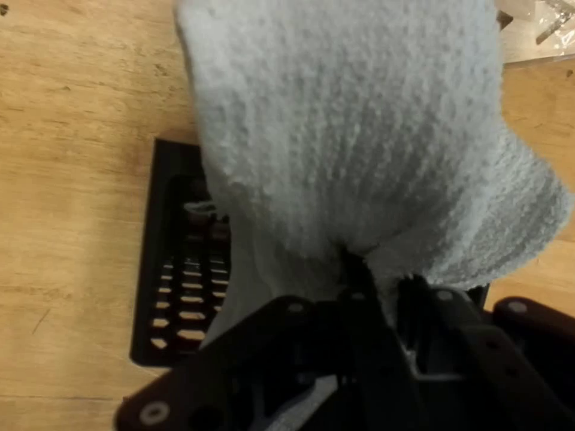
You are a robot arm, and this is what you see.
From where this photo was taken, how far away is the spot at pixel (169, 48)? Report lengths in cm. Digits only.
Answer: 25.5
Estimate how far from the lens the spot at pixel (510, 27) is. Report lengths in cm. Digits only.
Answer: 27.8
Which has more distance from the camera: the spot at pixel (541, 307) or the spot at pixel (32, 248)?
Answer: spot at pixel (32, 248)
